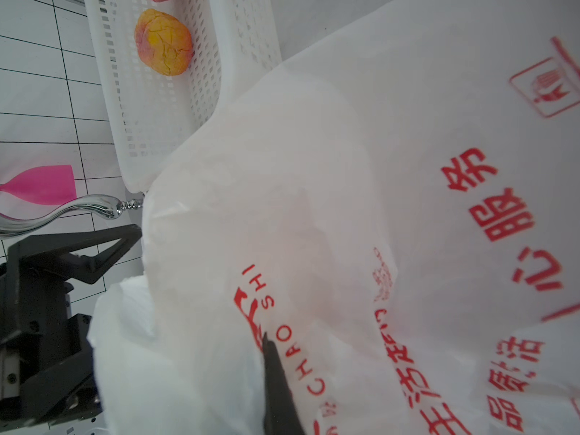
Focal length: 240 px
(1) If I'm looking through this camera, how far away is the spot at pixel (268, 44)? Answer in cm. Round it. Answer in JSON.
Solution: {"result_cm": 21}
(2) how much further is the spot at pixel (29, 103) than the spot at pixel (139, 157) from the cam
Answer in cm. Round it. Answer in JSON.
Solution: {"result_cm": 15}
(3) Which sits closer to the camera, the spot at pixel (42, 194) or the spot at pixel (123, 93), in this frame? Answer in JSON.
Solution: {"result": "spot at pixel (123, 93)"}
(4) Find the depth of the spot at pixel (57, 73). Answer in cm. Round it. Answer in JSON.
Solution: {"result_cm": 50}
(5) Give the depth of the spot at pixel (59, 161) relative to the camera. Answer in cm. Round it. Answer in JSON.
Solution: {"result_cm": 52}
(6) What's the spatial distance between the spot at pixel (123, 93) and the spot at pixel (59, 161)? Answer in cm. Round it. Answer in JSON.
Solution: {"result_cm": 37}
